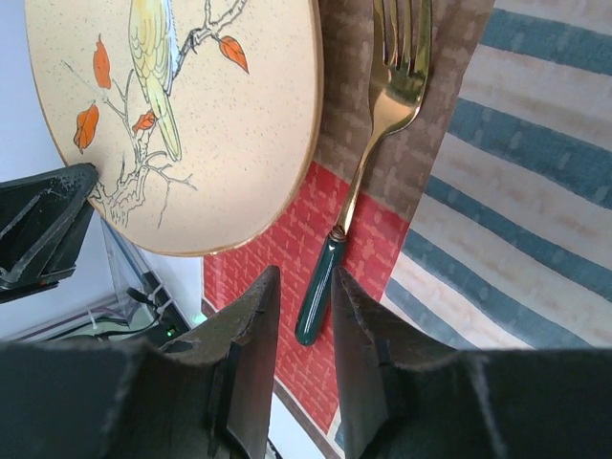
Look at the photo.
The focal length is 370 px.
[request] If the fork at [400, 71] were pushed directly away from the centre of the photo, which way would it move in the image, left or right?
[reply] Right
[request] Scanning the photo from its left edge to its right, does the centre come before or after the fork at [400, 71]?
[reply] Before
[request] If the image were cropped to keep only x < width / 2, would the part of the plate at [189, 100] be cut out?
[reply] No
